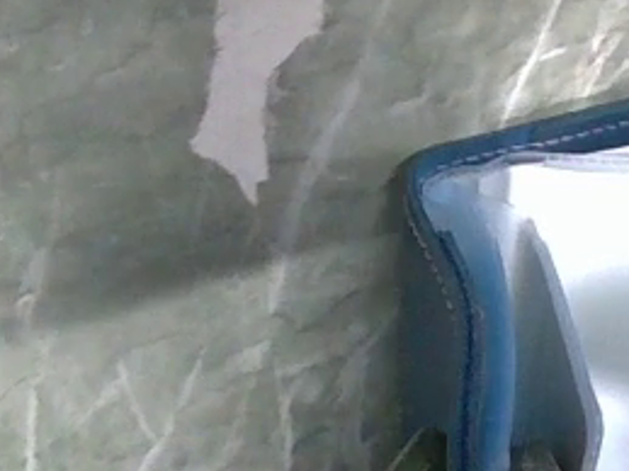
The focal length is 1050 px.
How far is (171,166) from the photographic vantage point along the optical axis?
15.4 centimetres

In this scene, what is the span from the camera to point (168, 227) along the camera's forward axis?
159mm

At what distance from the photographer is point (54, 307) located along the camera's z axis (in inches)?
6.22

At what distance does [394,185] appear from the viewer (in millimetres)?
172

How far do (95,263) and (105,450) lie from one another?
0.035 m

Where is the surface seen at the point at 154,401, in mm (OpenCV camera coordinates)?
(-25, 27, 174)

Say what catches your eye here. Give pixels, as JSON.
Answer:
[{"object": "dark blue folding card holder", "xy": [440, 294]}]

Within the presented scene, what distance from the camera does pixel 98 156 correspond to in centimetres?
14.9

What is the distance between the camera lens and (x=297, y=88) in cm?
15.6

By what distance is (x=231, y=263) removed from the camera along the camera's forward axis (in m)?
0.166

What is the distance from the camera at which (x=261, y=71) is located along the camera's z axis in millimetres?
153

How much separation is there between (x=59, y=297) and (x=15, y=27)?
0.039m

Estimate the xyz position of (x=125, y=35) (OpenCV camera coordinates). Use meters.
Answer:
(-0.023, -0.025, 0.143)

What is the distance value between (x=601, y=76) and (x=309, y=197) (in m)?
0.055

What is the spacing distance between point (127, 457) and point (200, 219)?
0.044m
